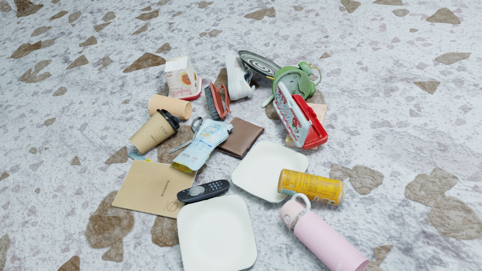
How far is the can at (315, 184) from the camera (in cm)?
78.3
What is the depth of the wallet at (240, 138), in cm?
98.5
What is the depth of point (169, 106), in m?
1.067
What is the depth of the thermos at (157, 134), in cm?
103.5
